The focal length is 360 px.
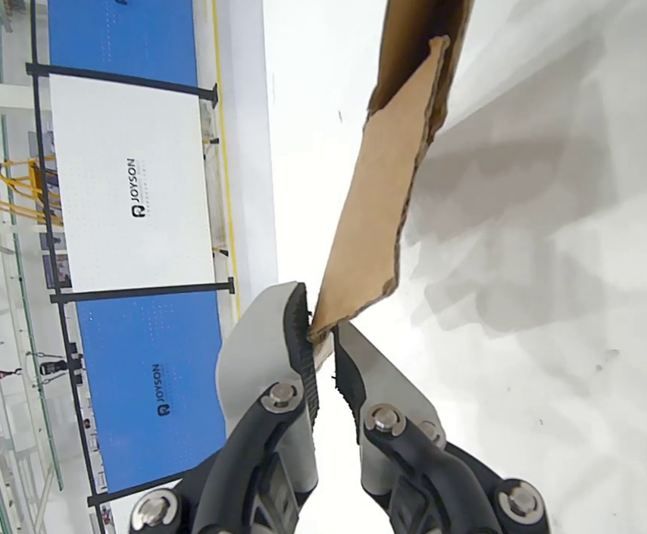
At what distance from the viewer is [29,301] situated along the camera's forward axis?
4879 mm

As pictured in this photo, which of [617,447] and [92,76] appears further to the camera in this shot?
[92,76]

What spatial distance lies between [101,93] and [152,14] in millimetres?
673

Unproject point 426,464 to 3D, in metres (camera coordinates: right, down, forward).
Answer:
(0.023, 0.043, 0.073)

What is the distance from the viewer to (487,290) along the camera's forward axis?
199mm

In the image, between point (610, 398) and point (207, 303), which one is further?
point (207, 303)

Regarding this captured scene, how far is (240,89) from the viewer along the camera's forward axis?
2.398 m

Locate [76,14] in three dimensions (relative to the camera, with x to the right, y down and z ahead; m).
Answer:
(-1.550, -1.585, 2.473)

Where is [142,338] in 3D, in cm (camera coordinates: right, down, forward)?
(-126.8, 49.4, 254.9)

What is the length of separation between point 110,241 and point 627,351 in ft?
9.366

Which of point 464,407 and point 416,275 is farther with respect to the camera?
point 416,275

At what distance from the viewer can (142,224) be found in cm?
262.3

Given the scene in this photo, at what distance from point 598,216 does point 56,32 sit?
10.526 feet

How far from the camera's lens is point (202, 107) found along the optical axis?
9.351 feet

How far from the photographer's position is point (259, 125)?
2.169 metres

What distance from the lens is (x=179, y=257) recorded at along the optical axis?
2.738m

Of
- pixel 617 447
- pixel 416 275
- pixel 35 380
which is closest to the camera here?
pixel 617 447

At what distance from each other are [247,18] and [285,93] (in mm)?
2258

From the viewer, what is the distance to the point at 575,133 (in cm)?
16.0

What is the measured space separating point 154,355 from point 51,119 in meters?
1.631

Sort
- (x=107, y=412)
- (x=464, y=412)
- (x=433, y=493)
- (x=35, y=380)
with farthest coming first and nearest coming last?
(x=35, y=380) > (x=107, y=412) > (x=464, y=412) > (x=433, y=493)

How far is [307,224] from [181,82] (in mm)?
2874

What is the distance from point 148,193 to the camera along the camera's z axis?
2650 mm
